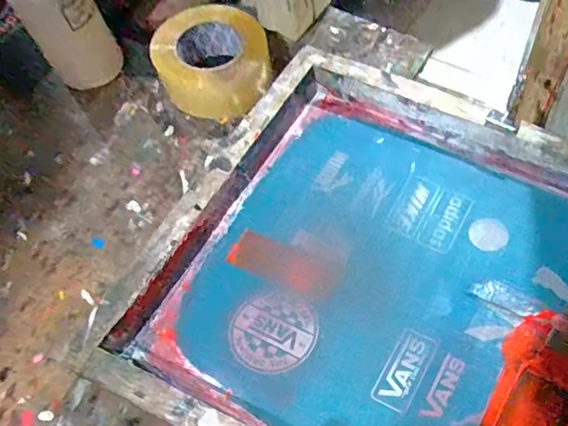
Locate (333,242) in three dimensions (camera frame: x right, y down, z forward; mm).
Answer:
(55, 33, 554)

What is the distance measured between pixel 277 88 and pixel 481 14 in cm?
146.9

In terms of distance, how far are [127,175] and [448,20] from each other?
5.005 ft

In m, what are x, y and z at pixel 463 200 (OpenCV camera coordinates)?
(0.203, -0.014, 0.562)

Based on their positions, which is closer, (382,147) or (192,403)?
(192,403)

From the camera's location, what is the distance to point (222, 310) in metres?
0.529

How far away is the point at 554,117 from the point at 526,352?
37.0 centimetres

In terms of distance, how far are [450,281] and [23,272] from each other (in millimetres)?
450

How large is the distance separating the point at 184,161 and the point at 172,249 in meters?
0.152

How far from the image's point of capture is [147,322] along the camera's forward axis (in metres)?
0.530

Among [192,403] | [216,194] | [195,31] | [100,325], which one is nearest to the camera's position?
[192,403]

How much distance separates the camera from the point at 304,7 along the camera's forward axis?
71.9 cm

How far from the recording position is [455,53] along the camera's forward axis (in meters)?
1.663

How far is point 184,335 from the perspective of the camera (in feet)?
1.704

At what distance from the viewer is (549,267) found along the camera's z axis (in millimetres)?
499

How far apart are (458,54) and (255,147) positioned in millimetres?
1278

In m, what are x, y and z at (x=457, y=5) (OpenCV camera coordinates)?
(0.600, -0.693, 1.811)

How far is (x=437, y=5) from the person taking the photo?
1814mm

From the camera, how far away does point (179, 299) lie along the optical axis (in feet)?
1.775

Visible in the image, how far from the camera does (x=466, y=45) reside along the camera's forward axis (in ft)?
5.412

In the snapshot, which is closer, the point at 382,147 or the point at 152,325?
the point at 152,325

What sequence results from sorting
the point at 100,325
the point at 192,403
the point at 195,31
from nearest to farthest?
the point at 192,403 → the point at 100,325 → the point at 195,31

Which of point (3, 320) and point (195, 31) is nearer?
point (3, 320)
